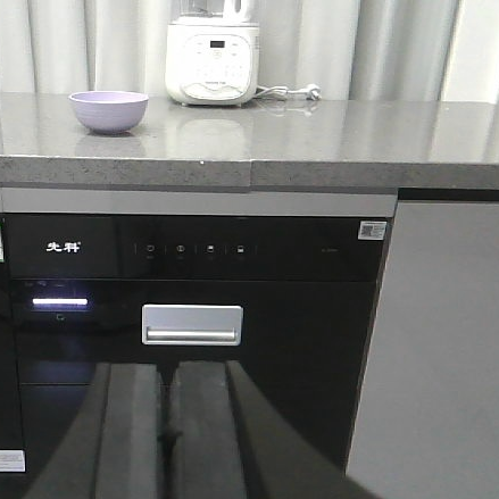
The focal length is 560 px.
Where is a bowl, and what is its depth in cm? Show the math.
Location: (110, 113)
Edges: (74, 112), (143, 112)
Apparent size = 143 − 74 = 69 px
Actual size ≈ 11.5 cm
Depth = focal length × actual size ÷ apparent size = 560 × 11.5 ÷ 69 = 93.3 cm
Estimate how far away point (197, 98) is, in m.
1.223
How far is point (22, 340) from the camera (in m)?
0.937
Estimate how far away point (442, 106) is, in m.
1.315
